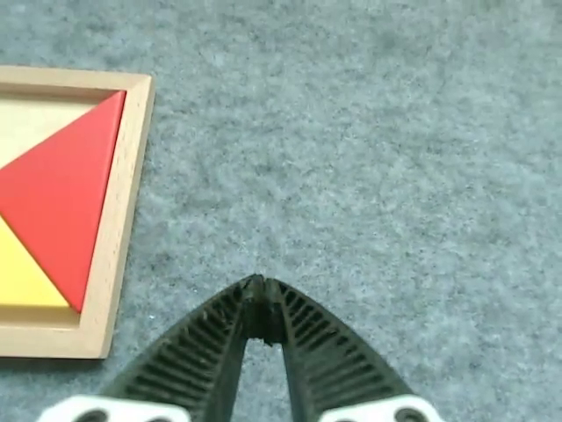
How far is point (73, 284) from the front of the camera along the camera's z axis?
14.6 centimetres

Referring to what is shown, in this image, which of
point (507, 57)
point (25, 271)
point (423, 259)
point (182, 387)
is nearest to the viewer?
point (182, 387)

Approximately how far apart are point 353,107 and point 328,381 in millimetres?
142

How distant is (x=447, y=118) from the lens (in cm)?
19.5

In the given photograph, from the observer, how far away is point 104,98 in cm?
17.8

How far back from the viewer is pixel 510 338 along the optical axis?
0.161m

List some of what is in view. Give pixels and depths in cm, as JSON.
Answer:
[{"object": "red triangle", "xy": [53, 203], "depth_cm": 15.5}]

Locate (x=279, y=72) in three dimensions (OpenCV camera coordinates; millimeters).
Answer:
(-6, -69, 198)

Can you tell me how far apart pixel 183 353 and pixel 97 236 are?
85 millimetres

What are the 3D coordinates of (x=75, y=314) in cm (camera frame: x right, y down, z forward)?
(-7.8, 3.7, 14.4)

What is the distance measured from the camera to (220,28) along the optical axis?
0.205m

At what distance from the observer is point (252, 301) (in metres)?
0.110

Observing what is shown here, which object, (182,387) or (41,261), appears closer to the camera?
(182,387)

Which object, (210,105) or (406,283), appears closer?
(406,283)

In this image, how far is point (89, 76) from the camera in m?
0.178

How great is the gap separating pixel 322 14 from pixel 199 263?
147mm

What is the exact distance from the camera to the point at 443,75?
20.4cm

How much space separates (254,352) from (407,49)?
16.8 cm
